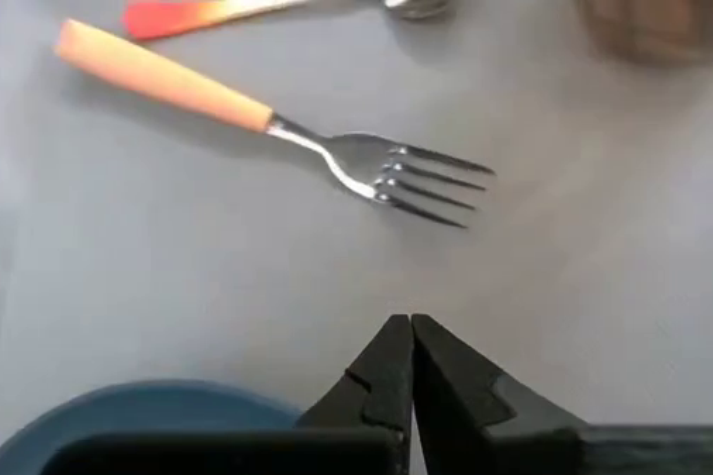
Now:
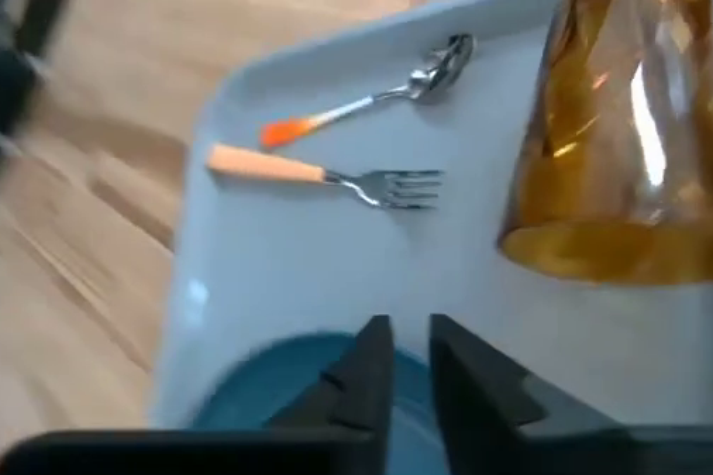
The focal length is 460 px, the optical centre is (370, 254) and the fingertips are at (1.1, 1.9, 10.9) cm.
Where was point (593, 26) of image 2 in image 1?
out of view
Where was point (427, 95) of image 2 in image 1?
[413, 6]
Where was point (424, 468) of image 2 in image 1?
out of view
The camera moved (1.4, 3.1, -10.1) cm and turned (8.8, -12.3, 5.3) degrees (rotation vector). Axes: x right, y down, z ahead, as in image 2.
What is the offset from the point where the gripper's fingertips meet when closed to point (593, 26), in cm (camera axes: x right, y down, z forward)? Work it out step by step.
Match in image 1: out of view, so can't triangulate
Depth by eye ≈ 12.7 cm
Right of the camera ≈ 6.3 cm
Down from the camera ≈ -6.4 cm
From the fingertips = (right, down, depth) − fingertips = (6.3, -6.4, 12.7) − (1.1, 1.9, 10.9) = (5.2, -8.3, 1.8) cm
If I closed now, would that point be between the fingertips? no
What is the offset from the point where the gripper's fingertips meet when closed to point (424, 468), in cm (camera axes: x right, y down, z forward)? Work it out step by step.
Match in image 1: out of view, so can't triangulate
Depth by eye ≈ 24.0 cm
Right of the camera ≈ 2.9 cm
Down from the camera ≈ 11.3 cm
From the fingertips = (right, down, depth) − fingertips = (2.9, 11.3, 24.0) − (1.1, 1.9, 10.9) = (1.8, 9.4, 13.1) cm
If I closed now, would that point be between the fingertips? no
